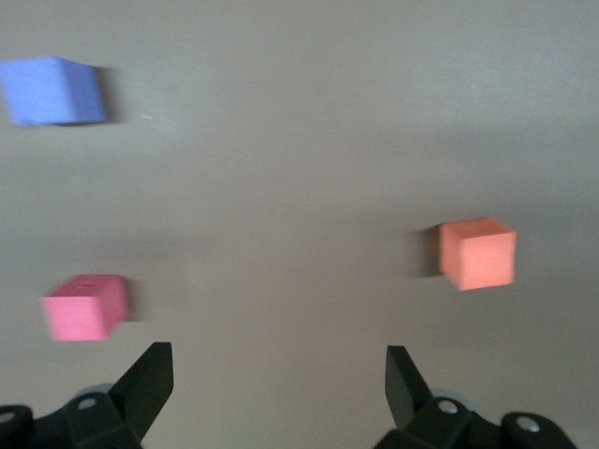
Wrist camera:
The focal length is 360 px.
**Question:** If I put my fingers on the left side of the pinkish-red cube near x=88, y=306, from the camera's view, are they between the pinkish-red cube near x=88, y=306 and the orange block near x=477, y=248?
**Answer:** no

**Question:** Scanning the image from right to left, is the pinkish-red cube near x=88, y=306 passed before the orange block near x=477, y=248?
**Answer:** no

